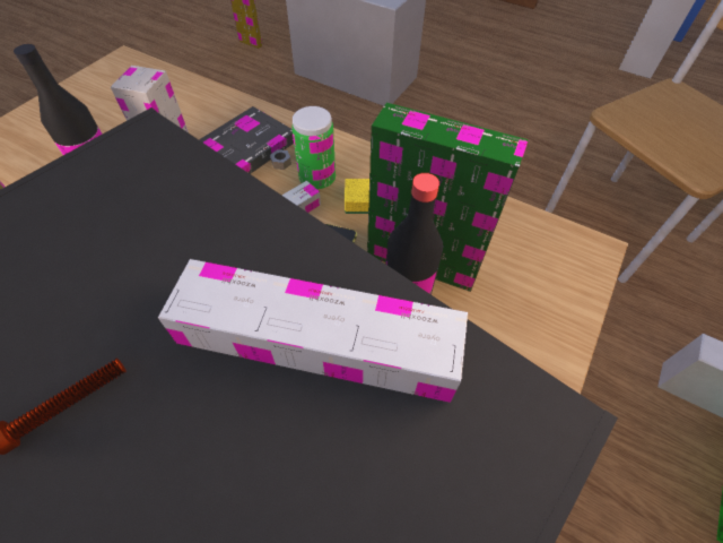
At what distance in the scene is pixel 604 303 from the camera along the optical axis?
0.784 m

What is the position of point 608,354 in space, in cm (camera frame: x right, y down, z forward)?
(80.3, 27.0, 146.6)

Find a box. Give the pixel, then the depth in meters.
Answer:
[319, 328], 0.283 meters

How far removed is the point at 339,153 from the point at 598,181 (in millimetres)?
1414

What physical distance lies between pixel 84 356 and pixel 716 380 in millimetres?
1530

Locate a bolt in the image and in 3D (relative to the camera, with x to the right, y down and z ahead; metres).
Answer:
(57, 405), at (-0.189, 0.083, 0.279)

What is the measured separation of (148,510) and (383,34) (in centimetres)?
205.0

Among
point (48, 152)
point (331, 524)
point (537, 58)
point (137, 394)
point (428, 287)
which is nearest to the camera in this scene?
point (331, 524)

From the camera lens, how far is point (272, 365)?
30.9 centimetres

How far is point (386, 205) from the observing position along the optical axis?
0.709 metres

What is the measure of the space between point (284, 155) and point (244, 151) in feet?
0.273

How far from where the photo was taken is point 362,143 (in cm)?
102.2

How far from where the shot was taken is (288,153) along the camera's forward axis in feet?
3.181

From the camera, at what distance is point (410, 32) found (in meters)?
2.051

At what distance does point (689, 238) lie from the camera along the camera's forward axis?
1733 mm

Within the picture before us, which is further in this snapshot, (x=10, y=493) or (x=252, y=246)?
(x=252, y=246)

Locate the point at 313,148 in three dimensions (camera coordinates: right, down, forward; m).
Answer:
(-0.090, -0.229, 0.843)

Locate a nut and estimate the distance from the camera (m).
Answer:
(280, 160), 0.957 m

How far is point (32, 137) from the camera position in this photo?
3.354 ft

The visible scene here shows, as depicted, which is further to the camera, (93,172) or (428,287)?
(428,287)
